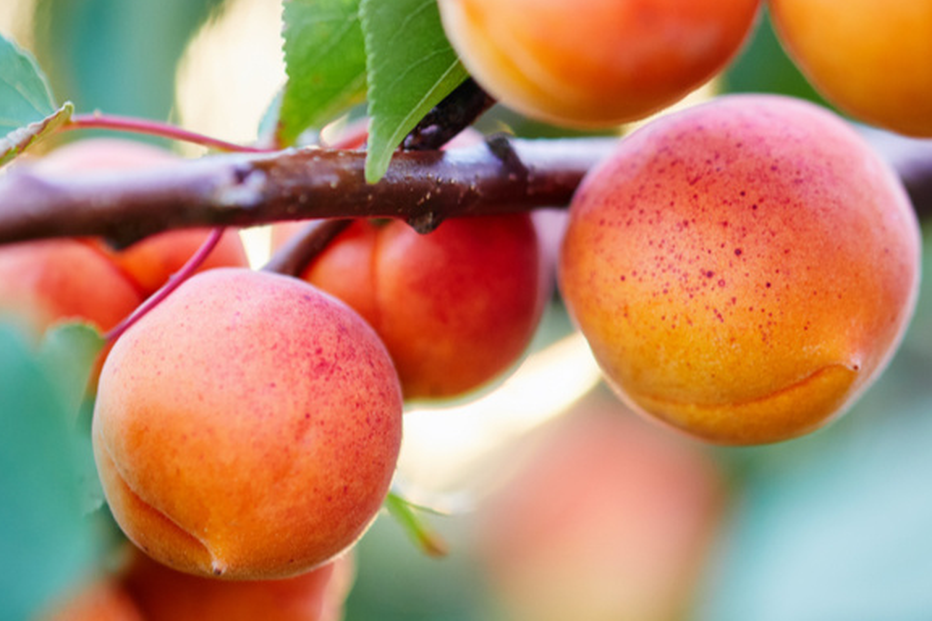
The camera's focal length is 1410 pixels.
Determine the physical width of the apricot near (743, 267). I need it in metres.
approx. 0.05 metres
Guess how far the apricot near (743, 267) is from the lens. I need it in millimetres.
approx. 177 millimetres
